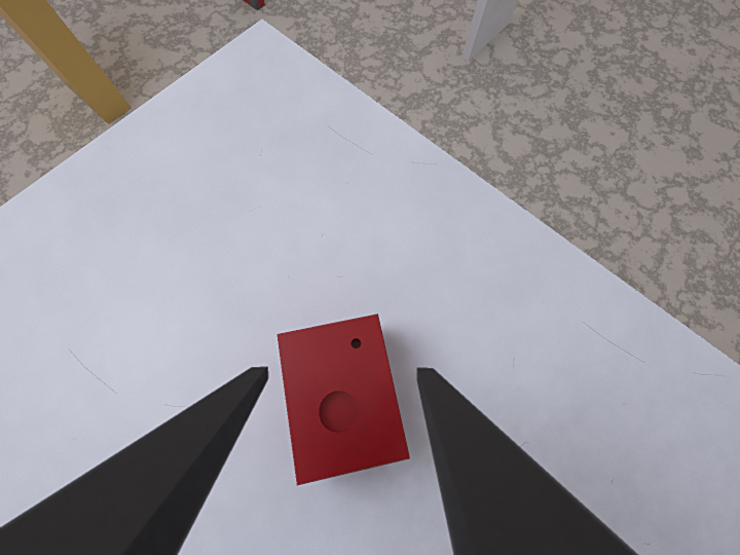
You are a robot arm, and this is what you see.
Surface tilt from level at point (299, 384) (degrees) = 0°
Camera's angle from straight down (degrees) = 18°
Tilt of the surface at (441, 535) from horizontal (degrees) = 0°
